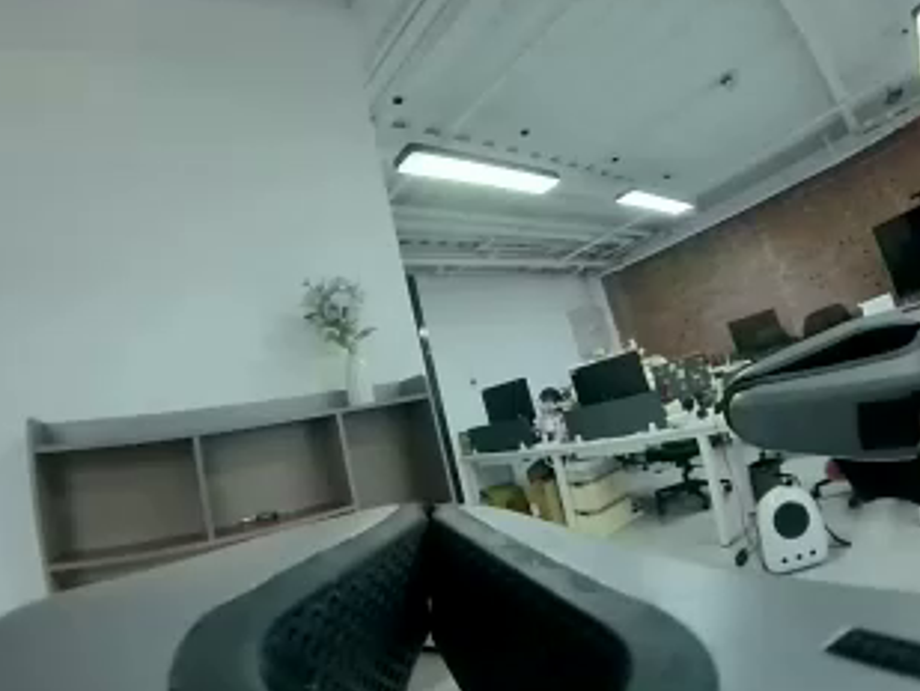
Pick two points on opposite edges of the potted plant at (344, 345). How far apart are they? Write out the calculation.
Actual span ≈ 31.5 cm
Endpoints: (327, 282), (360, 402)
Apparent span = sqrt((360 - 327)^2 + (402 - 282)^2) = 124 px
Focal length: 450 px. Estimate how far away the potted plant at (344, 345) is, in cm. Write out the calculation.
Depth = focal length * actual span / apparent span = 450 * 31.5 / 124 = 114.3 cm
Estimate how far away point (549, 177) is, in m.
2.851
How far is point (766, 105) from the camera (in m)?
3.244
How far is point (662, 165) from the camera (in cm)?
402.1
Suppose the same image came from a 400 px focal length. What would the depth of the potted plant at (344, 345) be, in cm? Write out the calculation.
Depth = focal length * actual span / apparent span = 400 * 31.5 / 124 = 101.6 cm
